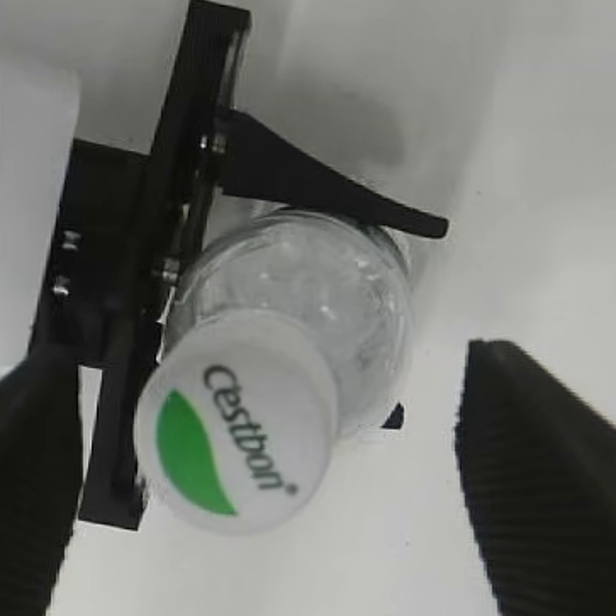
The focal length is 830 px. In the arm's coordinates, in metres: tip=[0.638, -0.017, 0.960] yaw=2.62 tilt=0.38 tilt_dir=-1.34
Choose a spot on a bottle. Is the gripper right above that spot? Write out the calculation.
Bottle: pixel (263, 353)
Spot straight below the gripper: (278, 396)
Gap right in the picture ≈ -0.002 m
Gap up in the picture ≈ 0.006 m
Picture right, in the arm's axes = (cos(yaw), sin(yaw)) = (cos(2.62), sin(2.62)) = (-0.867, 0.498)
Picture up, in the arm's axes = (-sin(yaw), cos(yaw)) = (-0.498, -0.867)
Move = gap right × picture right + gap up × picture up = -0.002 × (-0.867, 0.498) + 0.006 × (-0.498, -0.867) = (-0.001, -0.006) m
Goal = tip + move = (0.638, -0.017) + (-0.001, -0.006) = (0.637, -0.023) m
Distance to move = √((-0.001)² + (-0.006)²) = 0.006 m
Lined up (within 0.02 m)? 0.006 < 0.02, so yes
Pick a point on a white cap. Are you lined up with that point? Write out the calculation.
White cap: pixel (236, 409)
Spot straight below the gripper: (278, 396)
Gap right in the picture ≈ -0.006 m
Gap up in the picture ≈ -0.002 m
Picture right, in the arm's axes = (cos(yaw), sin(yaw)) = (cos(2.62), sin(2.62)) = (-0.867, 0.498)
Picture up, in the arm's axes = (-sin(yaw), cos(yaw)) = (-0.498, -0.867)
Move = gap right × picture right + gap up × picture up = -0.006 × (-0.867, 0.498) + (-0.002) × (-0.498, -0.867) = (0.006, -0.001) m
Goal = tip + move = (0.638, -0.017) + (0.006, -0.001) = (0.644, -0.018) m
Distance to move = √(0.006² + (-0.001)²) = 0.006 m
Lined up (within 0.02 m)? 0.006 < 0.02, so yes
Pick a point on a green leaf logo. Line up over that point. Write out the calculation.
Green leaf logo: pixel (184, 447)
Spot straight below the gripper: (278, 396)
Gap right in the picture ≈ -0.015 m
Gap up in the picture ≈ -0.008 m
Picture right, in the arm's axes = (cos(yaw), sin(yaw)) = (cos(2.62), sin(2.62)) = (-0.867, 0.498)
Picture up, in the arm's axes = (-sin(yaw), cos(yaw)) = (-0.498, -0.867)
Move = gap right × picture right + gap up × picture up = -0.015 × (-0.867, 0.498) + (-0.008) × (-0.498, -0.867) = (0.017, -0.001) m
Goal = tip + move = (0.638, -0.017) + (0.017, -0.001) = (0.655, -0.018) m
Distance to move = √(0.017² + (-0.001)²) = 0.017 m
Lined up already (within 0.02 m)? 0.017 < 0.02, so yes
